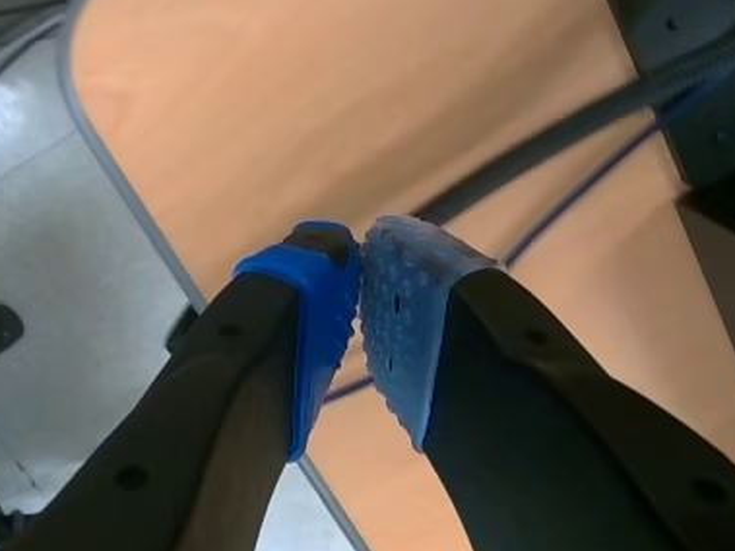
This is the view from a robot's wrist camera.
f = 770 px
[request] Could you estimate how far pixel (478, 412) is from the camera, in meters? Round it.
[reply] 0.10 m
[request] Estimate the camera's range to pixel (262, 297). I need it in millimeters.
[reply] 98 mm
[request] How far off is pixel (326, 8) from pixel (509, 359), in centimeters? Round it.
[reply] 29 cm
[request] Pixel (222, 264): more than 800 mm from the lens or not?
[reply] no
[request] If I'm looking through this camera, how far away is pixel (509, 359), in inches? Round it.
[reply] 3 in
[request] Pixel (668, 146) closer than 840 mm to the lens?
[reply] yes
